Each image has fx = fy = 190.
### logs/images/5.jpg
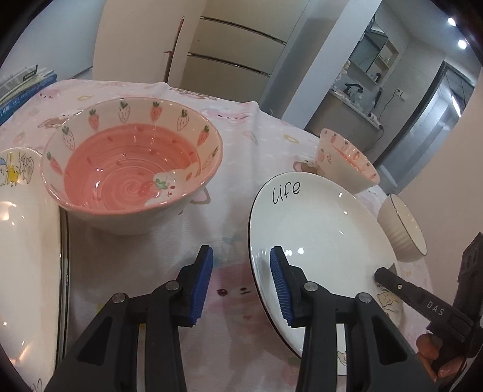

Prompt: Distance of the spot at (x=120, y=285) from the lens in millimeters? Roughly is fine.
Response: 89

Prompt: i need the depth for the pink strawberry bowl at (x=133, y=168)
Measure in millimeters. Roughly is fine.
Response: 137

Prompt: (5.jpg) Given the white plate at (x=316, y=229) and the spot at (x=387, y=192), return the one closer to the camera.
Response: white plate at (x=316, y=229)

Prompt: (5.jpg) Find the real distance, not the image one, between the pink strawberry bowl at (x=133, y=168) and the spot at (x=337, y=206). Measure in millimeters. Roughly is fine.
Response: 225

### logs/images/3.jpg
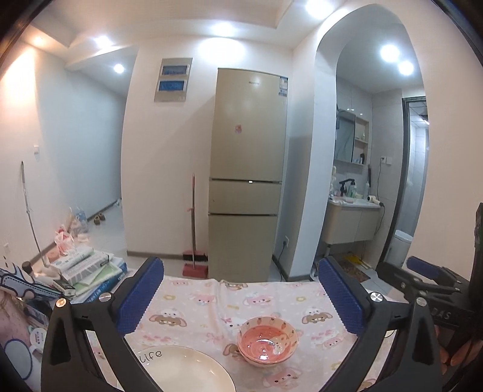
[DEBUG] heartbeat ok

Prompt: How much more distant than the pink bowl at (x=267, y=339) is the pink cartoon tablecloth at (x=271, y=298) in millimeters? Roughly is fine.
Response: 175

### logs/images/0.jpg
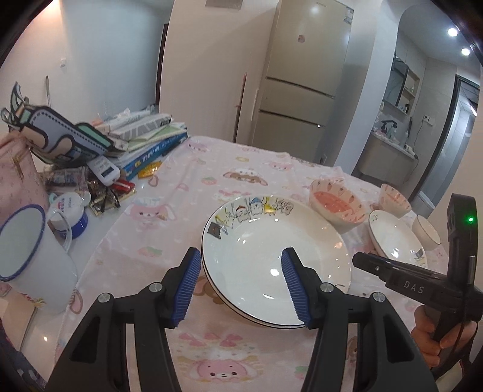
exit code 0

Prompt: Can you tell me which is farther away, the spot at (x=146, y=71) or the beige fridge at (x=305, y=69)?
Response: spot at (x=146, y=71)

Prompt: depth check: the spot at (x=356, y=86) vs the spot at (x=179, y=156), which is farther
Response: spot at (x=356, y=86)

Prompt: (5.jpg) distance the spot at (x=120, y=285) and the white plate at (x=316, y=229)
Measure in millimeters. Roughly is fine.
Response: 183

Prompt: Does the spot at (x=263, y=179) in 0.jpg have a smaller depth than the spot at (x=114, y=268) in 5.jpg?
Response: No

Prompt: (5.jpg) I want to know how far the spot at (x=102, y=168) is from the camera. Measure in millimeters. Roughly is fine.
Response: 118

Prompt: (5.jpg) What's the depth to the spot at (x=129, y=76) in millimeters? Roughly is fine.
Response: 1043

